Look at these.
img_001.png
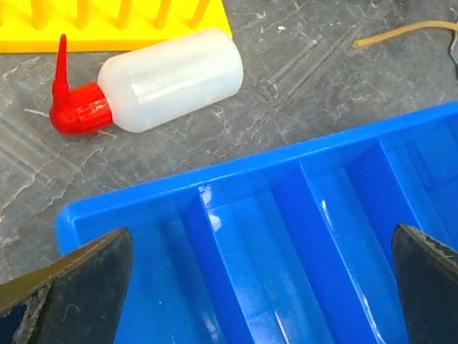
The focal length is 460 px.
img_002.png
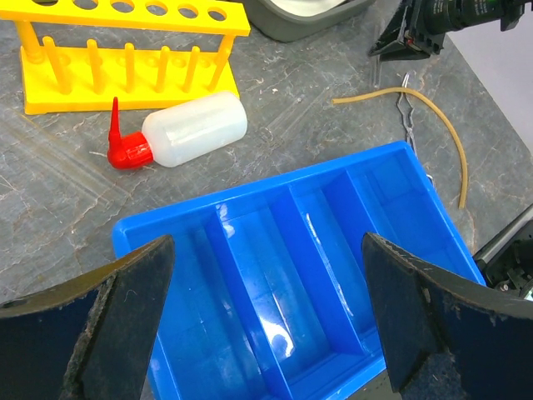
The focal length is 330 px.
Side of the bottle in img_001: left.
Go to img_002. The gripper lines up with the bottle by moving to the left.
